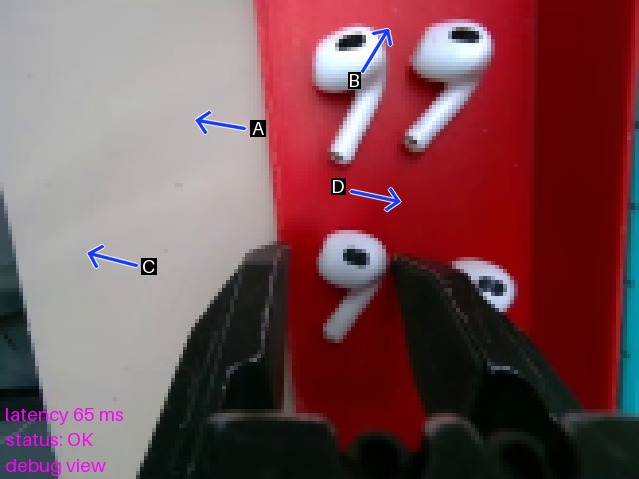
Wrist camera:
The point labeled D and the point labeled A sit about 58 millimeters from each other.
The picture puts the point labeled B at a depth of 100 millimeters.
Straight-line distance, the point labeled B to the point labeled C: 100 millimeters.
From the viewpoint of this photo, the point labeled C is 110 millimeters away.
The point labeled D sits 106 millimeters from the camera.
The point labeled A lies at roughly 105 millimeters from the camera.
